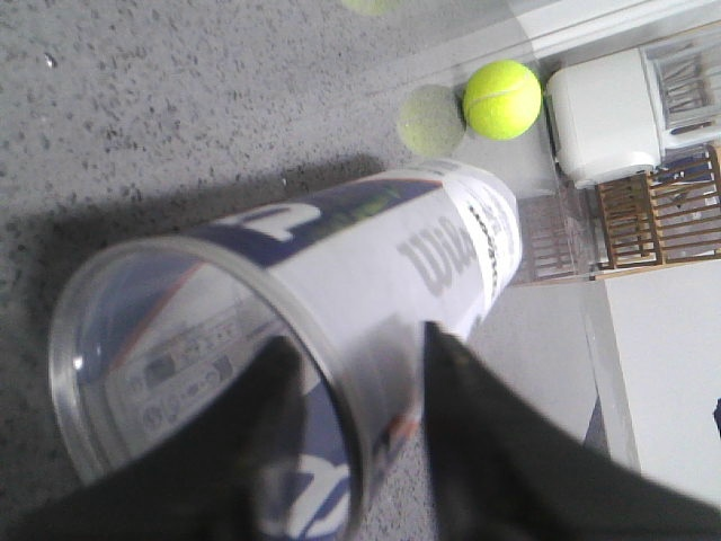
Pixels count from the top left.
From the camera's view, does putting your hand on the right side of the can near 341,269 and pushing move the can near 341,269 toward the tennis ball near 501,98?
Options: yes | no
no
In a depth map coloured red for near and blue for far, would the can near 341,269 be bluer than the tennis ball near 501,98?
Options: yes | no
no
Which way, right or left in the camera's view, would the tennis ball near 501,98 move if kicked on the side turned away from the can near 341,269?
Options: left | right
left
